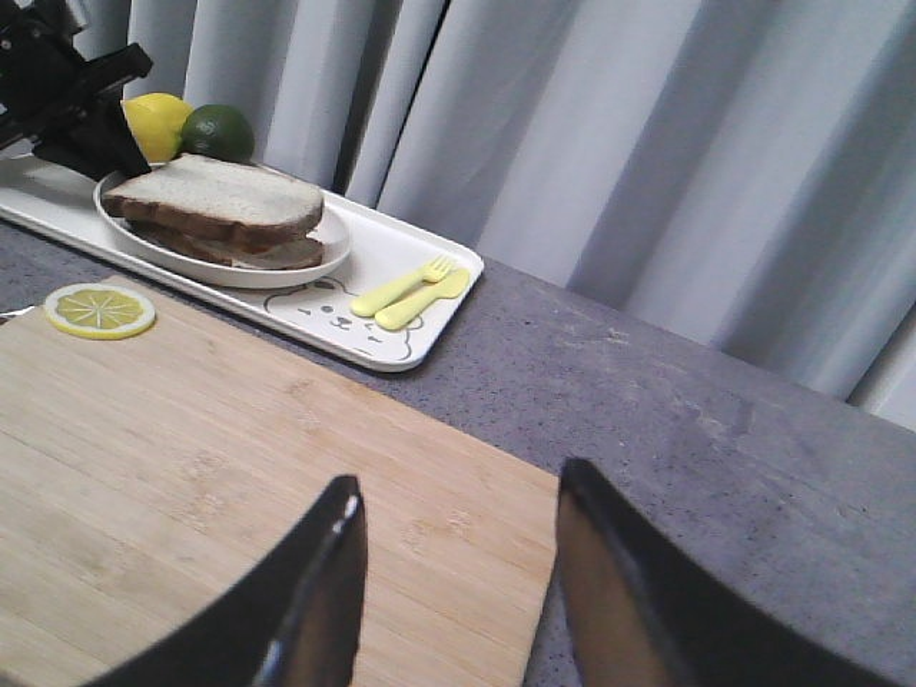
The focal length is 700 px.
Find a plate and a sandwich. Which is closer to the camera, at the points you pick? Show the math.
Plate: pixel (332, 232), depth ≈ 64.3 cm
Sandwich: pixel (211, 211), depth ≈ 50.9 cm
Comparison: 50.9 < 64.3
Answer: sandwich
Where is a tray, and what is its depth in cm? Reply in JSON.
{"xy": [46, 199], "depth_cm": 54.8}
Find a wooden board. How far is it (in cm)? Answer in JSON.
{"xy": [163, 451], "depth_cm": 34.3}
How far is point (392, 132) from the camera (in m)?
0.733
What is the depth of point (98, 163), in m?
0.528
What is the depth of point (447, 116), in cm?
71.1
